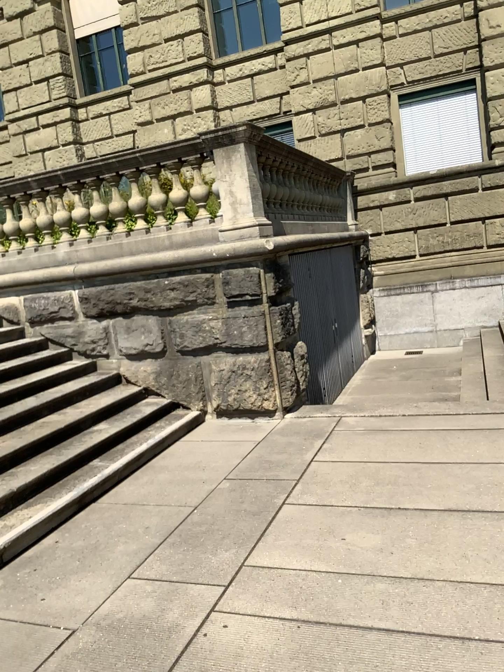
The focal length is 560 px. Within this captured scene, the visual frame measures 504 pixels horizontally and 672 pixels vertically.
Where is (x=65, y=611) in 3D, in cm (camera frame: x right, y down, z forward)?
(-92, 140, 278)

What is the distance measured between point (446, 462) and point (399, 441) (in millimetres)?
587

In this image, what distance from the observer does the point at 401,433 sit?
15.6 feet

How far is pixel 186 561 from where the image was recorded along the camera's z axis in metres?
3.09

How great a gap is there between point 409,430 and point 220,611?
2.67 meters

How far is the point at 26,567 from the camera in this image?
10.8ft

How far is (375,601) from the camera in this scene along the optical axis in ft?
8.29

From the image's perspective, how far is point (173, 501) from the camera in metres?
3.93

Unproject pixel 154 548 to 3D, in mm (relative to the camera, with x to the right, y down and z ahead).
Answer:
(-562, 1290, 3293)

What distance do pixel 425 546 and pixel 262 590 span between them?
891 millimetres

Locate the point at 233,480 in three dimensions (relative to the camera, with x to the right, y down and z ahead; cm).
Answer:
(-13, 113, 417)

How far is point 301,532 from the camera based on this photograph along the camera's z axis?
3.24 m

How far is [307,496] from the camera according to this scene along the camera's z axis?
147 inches

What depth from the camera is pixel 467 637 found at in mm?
2219

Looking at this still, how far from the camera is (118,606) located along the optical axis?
2.77 meters
